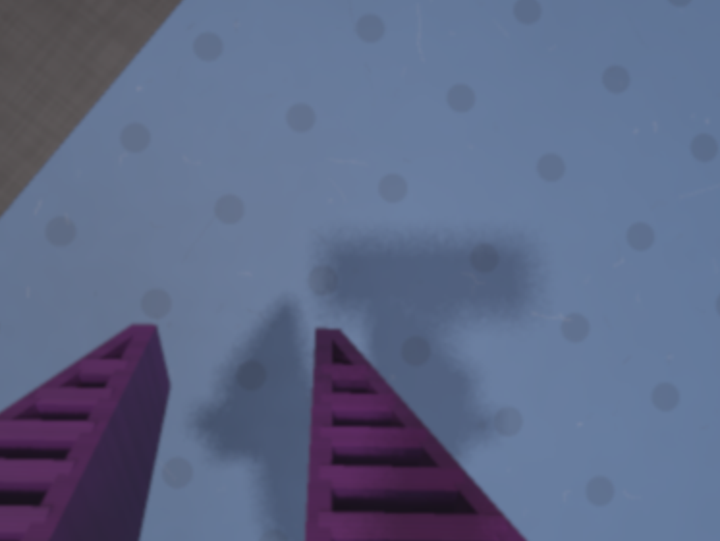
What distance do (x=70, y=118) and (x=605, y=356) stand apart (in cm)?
21.7

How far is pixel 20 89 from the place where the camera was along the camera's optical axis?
0.659ft

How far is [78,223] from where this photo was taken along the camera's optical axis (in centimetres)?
20.3

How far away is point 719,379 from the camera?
0.748 feet

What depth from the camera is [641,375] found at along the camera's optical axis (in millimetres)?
225

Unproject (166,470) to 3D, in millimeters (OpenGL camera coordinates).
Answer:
(-70, -72, -207)

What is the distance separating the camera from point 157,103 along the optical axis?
20.6 centimetres

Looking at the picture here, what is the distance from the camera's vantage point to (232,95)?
209 millimetres

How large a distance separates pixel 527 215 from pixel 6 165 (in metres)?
0.193

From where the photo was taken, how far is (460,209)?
218 mm

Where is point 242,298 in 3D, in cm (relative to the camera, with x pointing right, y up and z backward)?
(-4.3, -1.0, -21.0)

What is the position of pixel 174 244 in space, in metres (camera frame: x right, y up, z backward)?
(-0.068, 0.010, -0.207)

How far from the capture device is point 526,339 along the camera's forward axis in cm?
22.0

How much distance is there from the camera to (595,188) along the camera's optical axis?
22.3cm
